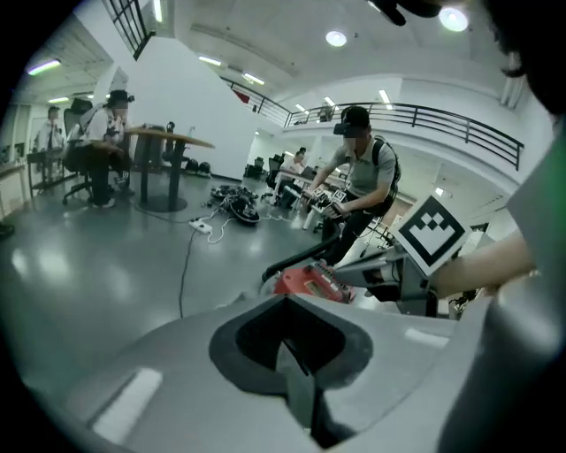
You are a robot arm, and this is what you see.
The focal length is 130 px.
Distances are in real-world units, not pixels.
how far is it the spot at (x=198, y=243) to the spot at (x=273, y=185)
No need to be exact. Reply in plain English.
approx 7 feet

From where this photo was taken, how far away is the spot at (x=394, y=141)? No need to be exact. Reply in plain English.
I'd say 7 feet.

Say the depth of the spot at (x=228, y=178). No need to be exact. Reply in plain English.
The spot at (x=228, y=178) sits about 12 feet away.

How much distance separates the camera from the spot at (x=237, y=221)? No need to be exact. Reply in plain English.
Maybe 5 feet.

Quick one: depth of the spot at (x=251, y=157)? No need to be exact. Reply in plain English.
The depth is 18 feet.

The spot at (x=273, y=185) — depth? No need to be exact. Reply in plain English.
9 feet or so.

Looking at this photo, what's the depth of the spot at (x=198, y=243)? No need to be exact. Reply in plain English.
3 feet, roughly.

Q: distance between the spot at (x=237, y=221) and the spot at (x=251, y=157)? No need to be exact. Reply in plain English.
I'd say 17 feet.

